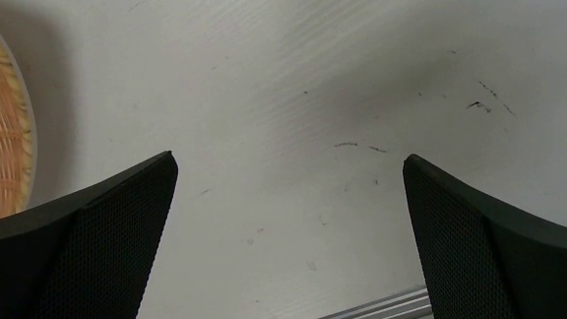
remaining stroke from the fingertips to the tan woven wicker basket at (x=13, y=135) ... 8 cm
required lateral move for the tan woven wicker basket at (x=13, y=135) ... Left
